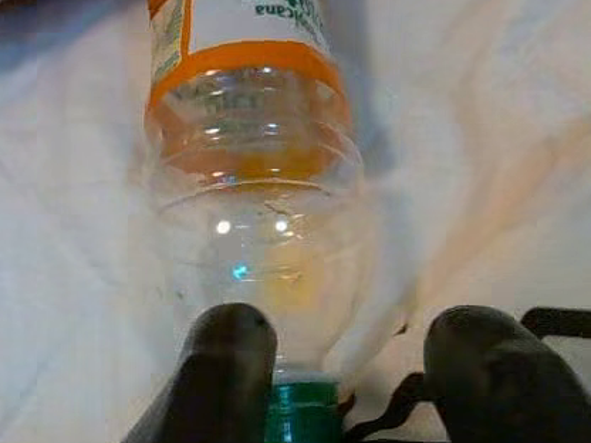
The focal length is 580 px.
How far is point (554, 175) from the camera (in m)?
0.127
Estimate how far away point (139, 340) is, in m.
0.159
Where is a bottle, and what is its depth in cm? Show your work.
Position in the image: (257, 168)
Edges: (158, 217), (363, 196)
Span in pixels = sqrt((363 - 158)**2 + (217 - 196)**2) = 206 px
Actual span ~ 5.0 cm
Depth = focal length * actual span / span in pixels = 580 * 5.0 / 206 = 14.1 cm
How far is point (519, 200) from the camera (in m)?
0.129
